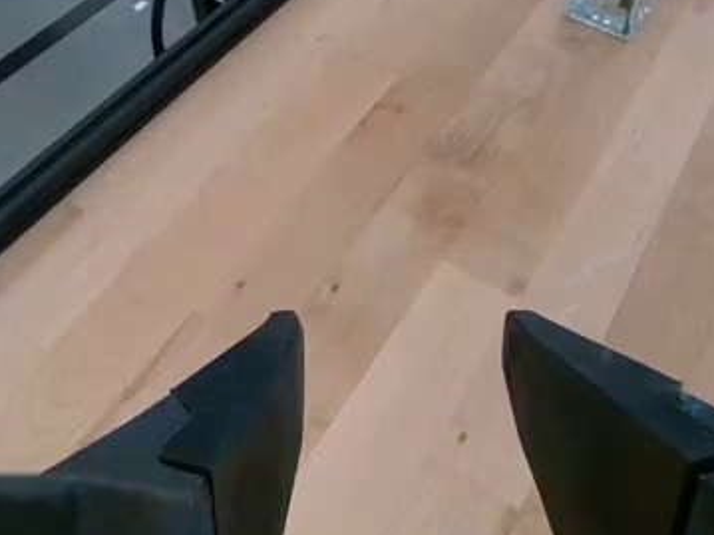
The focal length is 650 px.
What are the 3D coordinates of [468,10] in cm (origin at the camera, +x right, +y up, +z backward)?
(8.5, 19.8, -48.7)

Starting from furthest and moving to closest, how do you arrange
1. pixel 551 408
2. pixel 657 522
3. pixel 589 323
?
pixel 589 323 > pixel 551 408 > pixel 657 522

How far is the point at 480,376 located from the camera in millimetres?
340

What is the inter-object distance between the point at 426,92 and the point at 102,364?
272 mm

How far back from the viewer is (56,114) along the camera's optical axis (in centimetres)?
161.4

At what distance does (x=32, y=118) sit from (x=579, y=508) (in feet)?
5.88

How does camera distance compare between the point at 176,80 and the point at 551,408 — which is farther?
the point at 176,80

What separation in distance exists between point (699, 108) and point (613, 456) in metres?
0.44

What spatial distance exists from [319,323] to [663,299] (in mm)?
193

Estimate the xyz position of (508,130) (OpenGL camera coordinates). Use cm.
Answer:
(10.0, 9.2, -42.7)

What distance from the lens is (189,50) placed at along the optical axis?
439 mm

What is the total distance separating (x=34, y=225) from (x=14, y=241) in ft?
0.05

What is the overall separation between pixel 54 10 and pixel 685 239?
1.94 meters

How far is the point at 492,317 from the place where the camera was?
0.36 metres

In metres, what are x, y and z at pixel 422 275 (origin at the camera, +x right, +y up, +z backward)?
(0.037, -0.004, -0.370)

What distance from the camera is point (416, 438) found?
32.3cm

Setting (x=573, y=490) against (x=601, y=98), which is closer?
(x=573, y=490)

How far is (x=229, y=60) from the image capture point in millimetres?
457

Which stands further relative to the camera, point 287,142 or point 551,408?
point 287,142

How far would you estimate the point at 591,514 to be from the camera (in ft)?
0.26

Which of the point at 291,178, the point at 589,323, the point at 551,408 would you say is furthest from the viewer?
the point at 291,178

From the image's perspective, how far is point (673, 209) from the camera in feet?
1.30

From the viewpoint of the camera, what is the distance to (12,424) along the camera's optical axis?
1.058 feet
